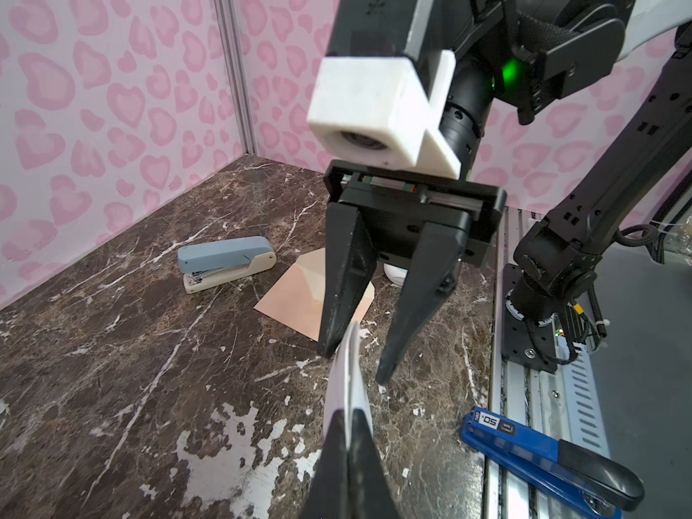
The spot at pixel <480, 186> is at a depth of 14.1 cm.
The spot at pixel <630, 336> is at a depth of 44.9 cm.
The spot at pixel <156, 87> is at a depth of 60.9 cm.
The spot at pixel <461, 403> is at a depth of 37.3 cm.
